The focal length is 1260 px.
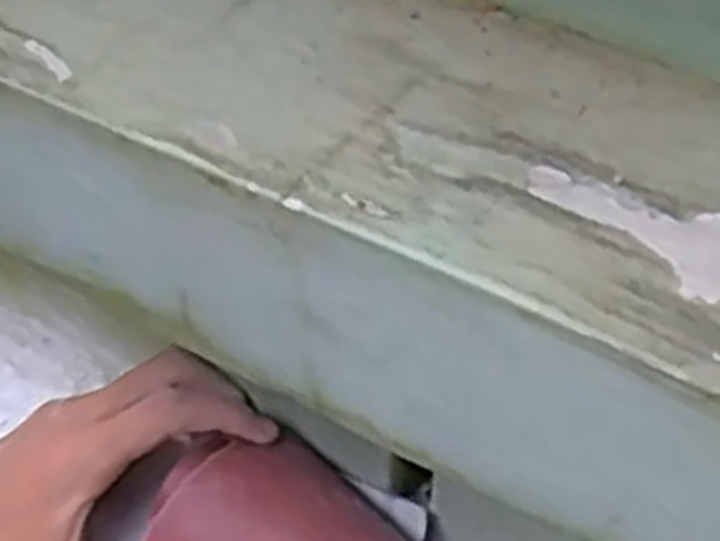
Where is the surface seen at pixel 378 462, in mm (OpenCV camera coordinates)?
(7, 79, 518)

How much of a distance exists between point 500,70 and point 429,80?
1.8 cm

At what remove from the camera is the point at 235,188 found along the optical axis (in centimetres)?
28.5

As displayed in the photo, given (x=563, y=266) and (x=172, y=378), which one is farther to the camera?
(x=172, y=378)

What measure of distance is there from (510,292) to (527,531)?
0.274 m

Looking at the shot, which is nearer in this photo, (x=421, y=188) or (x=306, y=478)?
(x=421, y=188)

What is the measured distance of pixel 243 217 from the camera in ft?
0.959

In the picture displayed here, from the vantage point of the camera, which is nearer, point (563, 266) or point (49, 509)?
point (563, 266)

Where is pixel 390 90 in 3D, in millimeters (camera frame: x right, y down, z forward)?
(7, -44, 306)

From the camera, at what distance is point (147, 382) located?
0.510 meters

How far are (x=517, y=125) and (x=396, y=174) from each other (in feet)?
0.108

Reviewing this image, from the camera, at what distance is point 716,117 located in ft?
0.974

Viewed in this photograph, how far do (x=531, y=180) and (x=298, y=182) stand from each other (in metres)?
0.052

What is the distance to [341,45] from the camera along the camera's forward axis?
317 mm

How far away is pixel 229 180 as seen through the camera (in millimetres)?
286

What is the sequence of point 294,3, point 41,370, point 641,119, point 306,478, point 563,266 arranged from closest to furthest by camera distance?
point 563,266, point 641,119, point 294,3, point 306,478, point 41,370

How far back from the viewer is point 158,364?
0.515 metres

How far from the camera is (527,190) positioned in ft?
0.924

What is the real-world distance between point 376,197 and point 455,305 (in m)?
0.031

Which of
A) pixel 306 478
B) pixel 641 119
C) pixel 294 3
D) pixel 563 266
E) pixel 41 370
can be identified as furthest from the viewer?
pixel 41 370

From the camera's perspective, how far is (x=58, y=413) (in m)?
0.529

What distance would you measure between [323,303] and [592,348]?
0.069m

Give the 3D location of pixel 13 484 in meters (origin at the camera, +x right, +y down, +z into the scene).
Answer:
(-0.141, 0.087, 0.508)
